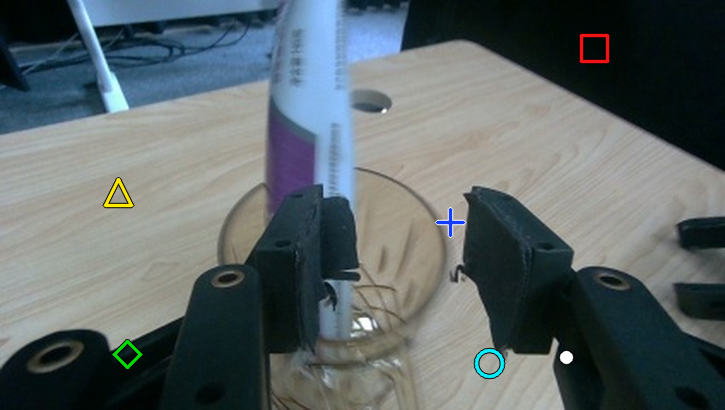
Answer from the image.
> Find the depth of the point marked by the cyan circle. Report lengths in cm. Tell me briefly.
20.7 cm from the camera.
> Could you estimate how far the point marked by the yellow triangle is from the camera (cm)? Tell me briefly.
Depth: 26.6 cm.
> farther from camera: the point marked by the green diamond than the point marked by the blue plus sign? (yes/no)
No
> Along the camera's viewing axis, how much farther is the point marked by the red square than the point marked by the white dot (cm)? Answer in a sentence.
It's 107.0 cm deeper.
